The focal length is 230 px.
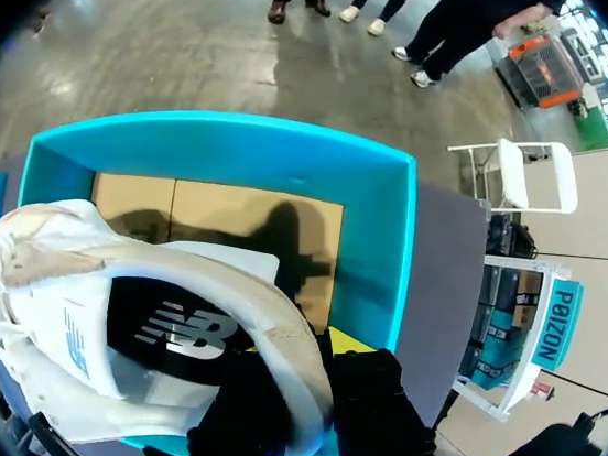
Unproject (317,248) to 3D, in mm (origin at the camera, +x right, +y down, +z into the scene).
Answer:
(17, 25, 282)

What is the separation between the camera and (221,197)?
261mm

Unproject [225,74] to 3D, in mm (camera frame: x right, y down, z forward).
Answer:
(-439, -855, 1025)

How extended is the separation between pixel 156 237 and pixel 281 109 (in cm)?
104.2

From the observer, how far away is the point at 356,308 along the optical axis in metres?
0.215

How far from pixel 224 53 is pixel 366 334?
1.508 metres

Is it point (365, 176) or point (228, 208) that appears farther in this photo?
point (228, 208)

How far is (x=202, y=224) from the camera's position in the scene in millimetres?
256

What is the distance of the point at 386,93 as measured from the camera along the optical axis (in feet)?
3.970

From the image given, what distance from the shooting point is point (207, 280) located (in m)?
0.074

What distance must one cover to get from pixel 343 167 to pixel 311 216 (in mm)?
103

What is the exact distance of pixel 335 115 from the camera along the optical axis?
1134 mm

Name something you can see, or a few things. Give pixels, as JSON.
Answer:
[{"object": "white shoe", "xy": [78, 292]}, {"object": "black insole", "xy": [166, 325]}]

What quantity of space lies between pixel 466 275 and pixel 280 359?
0.418 m

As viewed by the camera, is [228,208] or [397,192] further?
[228,208]

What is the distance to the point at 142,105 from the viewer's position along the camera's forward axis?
3.040 feet

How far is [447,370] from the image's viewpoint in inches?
13.13

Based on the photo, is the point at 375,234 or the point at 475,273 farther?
the point at 475,273
